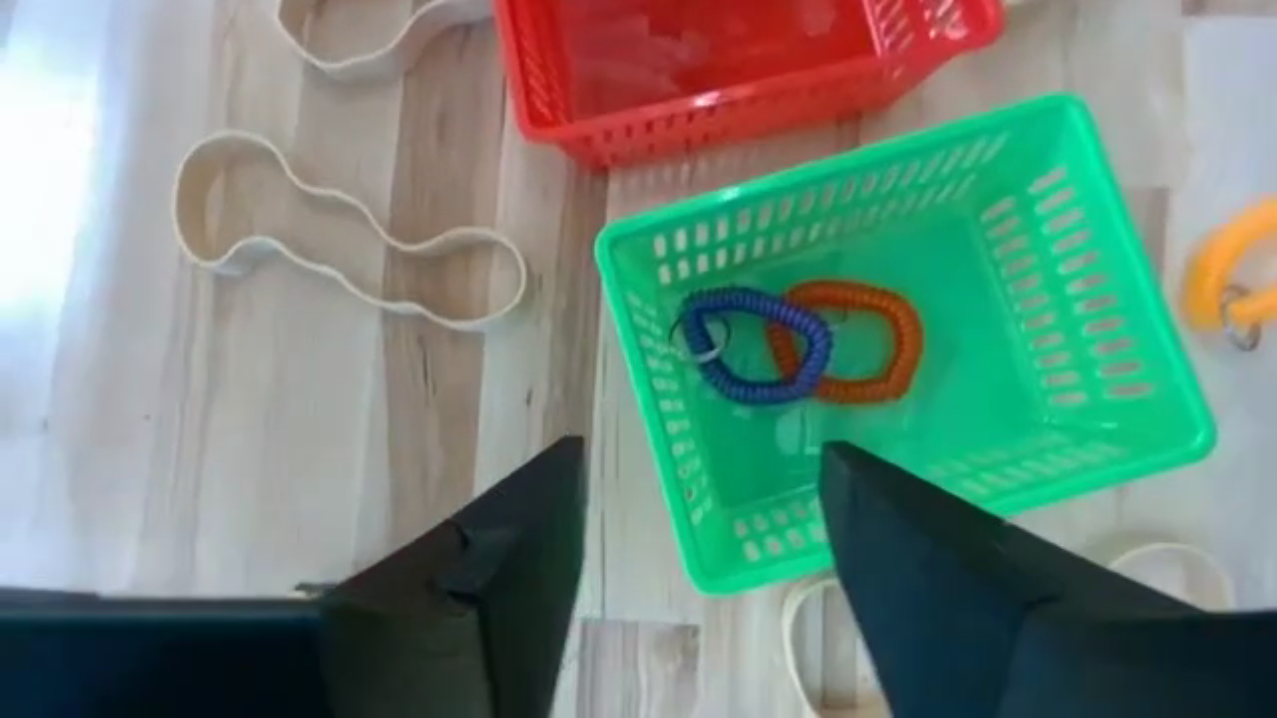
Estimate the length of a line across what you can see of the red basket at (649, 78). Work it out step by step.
Actual size: about 13.6 cm
Edges: (511, 83), (914, 83)
Size in the image = 914 - 511 = 403 px
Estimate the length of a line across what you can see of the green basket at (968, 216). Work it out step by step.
Actual size: about 15.0 cm
Edges: (643, 416), (1149, 269)
Size in the image = sqrt((1149 - 643)^2 + (416 - 269)^2) = 527 px
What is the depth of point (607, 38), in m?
0.260
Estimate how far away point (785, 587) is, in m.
0.234
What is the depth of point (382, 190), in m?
0.261
